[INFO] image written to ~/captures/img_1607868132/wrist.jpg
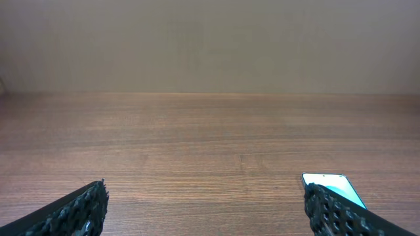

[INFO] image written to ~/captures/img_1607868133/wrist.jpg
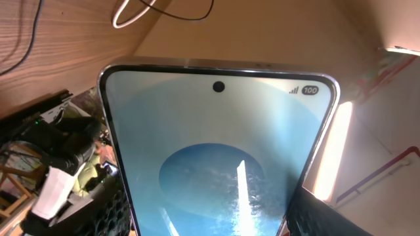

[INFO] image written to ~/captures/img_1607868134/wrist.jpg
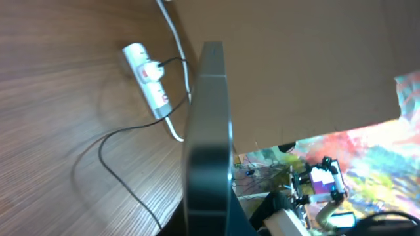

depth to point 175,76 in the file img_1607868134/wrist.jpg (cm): 72.1
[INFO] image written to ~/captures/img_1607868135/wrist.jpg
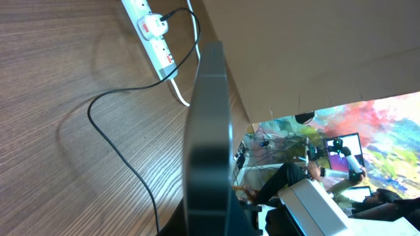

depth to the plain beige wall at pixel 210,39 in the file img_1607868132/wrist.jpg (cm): 55.7
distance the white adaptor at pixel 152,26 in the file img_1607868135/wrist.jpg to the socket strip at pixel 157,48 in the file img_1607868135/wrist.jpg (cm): 5.7
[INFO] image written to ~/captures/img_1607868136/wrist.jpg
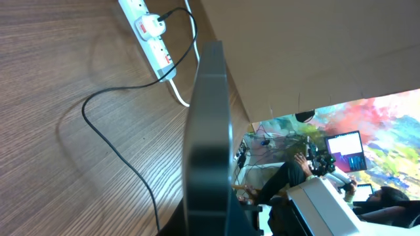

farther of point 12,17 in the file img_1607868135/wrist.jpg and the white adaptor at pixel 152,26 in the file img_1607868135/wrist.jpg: white adaptor at pixel 152,26 in the file img_1607868135/wrist.jpg
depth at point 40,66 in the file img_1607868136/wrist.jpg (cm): 31.6
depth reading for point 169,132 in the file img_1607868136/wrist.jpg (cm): 52.2
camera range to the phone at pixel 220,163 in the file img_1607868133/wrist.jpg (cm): 7.8
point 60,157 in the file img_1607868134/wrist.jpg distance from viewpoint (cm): 34.2
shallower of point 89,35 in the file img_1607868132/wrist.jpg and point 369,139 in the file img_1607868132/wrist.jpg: point 369,139 in the file img_1607868132/wrist.jpg
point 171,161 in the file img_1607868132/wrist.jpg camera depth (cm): 37.0
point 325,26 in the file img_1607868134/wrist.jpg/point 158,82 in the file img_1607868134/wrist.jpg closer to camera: point 158,82 in the file img_1607868134/wrist.jpg
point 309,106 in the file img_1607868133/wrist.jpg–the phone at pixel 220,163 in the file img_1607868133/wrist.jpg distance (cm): 3.6
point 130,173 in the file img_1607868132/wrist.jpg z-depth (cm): 34.3
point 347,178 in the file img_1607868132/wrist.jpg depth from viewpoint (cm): 34.3
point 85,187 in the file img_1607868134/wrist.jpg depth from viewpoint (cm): 36.5
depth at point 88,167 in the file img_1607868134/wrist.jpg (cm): 37.9
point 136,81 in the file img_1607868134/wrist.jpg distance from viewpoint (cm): 54.5
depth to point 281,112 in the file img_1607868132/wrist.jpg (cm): 53.3
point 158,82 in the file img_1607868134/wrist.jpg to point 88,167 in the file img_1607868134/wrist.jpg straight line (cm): 28.9
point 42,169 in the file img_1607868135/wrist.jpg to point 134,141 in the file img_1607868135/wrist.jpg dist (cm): 16.1
